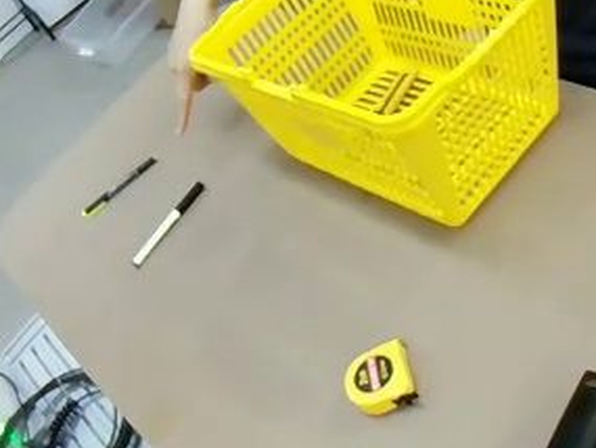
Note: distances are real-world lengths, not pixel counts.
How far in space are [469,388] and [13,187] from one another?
2.89 metres

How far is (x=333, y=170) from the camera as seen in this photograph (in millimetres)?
845

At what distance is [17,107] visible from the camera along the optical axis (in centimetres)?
367.0

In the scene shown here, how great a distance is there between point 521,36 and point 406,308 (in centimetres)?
27.7

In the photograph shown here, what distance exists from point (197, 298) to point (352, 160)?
0.24m

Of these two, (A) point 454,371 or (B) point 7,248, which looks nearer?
(A) point 454,371

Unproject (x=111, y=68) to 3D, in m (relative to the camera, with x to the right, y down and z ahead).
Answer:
(-0.881, -0.725, 3.446)

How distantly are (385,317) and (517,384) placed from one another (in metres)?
0.15

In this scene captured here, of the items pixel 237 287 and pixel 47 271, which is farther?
pixel 47 271

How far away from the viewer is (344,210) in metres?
0.84

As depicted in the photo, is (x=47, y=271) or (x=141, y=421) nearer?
(x=141, y=421)

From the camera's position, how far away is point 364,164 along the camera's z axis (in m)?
0.75

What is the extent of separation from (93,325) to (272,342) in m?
0.28

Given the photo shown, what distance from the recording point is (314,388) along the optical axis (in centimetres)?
70.6

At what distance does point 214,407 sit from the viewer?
29.39 inches

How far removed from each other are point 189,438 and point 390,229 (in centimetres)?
29.9

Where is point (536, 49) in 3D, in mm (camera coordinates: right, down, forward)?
(222, -168, 683)

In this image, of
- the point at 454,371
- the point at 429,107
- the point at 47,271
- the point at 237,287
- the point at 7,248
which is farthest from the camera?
the point at 7,248

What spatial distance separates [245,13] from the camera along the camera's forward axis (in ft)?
2.79

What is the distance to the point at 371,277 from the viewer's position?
0.76 meters

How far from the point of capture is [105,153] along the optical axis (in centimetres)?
116.5

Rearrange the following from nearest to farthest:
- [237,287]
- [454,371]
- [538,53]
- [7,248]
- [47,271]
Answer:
[454,371] < [538,53] < [237,287] < [47,271] < [7,248]

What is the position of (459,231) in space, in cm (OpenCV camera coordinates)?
(16.0, 0.7, 74.7)
